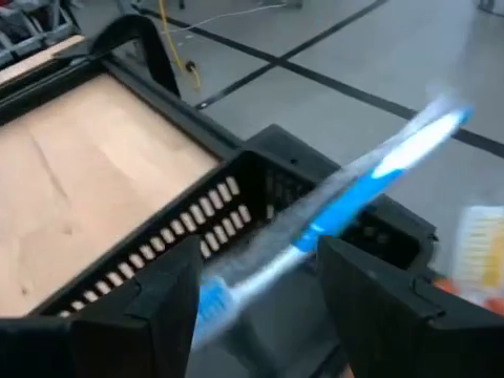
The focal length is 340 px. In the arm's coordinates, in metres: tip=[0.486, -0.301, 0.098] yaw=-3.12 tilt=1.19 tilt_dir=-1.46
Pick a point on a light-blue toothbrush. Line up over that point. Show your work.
Light-blue toothbrush: at (349, 200)
Where the gripper would land: (286, 355)
Error right in the picture ~ 0.038 m
Error up in the picture ~ 0.038 m
Picture right, in the arm's axes = (cos(yaw), sin(yaw)) = (cos(-3.12), sin(-3.12)) = (-1.000, -0.022)
Picture up, in the arm's axes = (-sin(yaw), cos(yaw)) = (0.022, -1.000)
Move = error right * picture right + error up * picture up = 0.038 * (-1.000, -0.022) + 0.038 * (0.022, -1.000) = (-0.037, -0.039) m
New position = tip + move = (0.486, -0.301) + (-0.037, -0.039) = (0.449, -0.340) m
Length of the move = sqrt((-0.037)**2 + (-0.039)**2) = 0.054 m
Lined up to begin with (within 0.02 m)? 0.054 >= 0.02, so no
